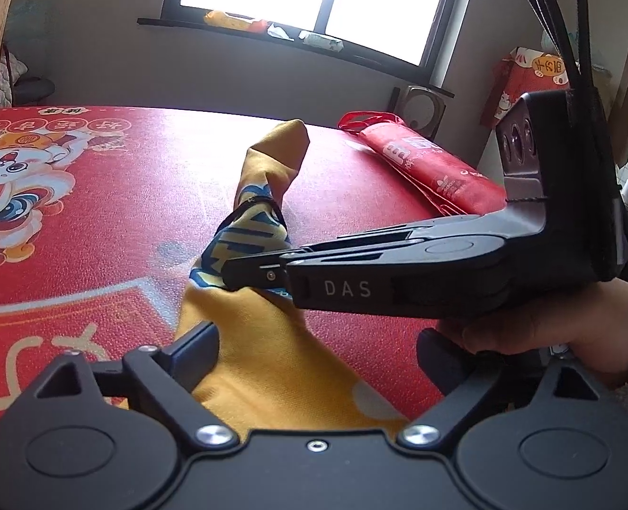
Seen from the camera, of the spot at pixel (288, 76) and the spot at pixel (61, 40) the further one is the spot at pixel (288, 76).
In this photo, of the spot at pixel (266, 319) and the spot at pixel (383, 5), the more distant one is the spot at pixel (383, 5).
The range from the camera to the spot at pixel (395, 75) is 158.6 centimeters.
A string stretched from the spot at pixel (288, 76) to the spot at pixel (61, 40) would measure 99.7 centimeters.
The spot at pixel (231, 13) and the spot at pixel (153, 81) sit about 43.2 centimeters from each other.
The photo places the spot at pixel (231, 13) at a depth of 119.4 centimeters.
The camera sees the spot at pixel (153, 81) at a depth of 117.9 centimeters.
